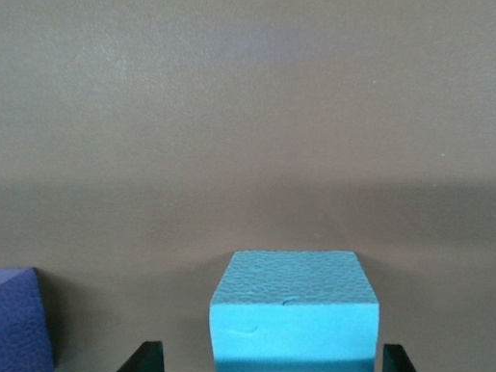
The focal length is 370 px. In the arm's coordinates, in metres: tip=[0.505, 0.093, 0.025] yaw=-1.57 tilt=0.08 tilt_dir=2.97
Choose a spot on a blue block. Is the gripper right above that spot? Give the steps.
Blue block: at (21, 354)
Going straight down, the gripper lands at: (276, 352)
Error right in the image ~ -0.123 m
Error up in the image ~ -0.007 m
Image right, in the arm's axes = (cos(yaw), sin(yaw)) = (cos(-1.57), sin(-1.57)) = (0.001, -1.000)
Image up, in the arm's axes = (-sin(yaw), cos(yaw)) = (1.000, 0.001)
Move = error right * image right + error up * image up = -0.123 * (0.001, -1.000) + (-0.007) * (1.000, 0.001) = (-0.007, 0.123) m
New position = tip + move = (0.505, 0.093) + (-0.007, 0.123) = (0.498, 0.216) m
Length of the move = sqrt((-0.007)**2 + 0.123**2) = 0.123 m
Lined up (within 0.02 m)? 0.123 >= 0.02, so no
